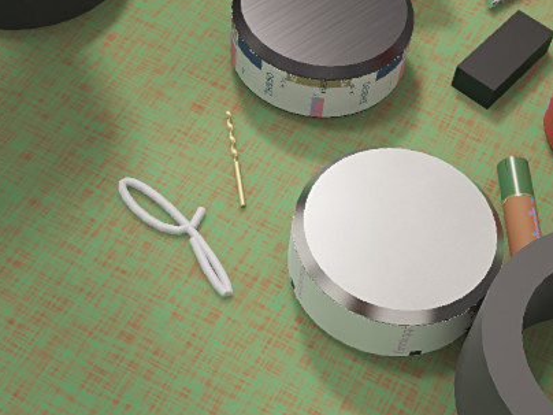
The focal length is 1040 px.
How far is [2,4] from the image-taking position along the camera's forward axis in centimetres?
48.7

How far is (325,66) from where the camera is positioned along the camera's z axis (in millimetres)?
459

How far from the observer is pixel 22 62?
1.624ft

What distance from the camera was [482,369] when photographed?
37.2cm

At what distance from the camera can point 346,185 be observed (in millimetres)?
423

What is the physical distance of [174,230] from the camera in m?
0.443

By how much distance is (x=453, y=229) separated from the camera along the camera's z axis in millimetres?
414
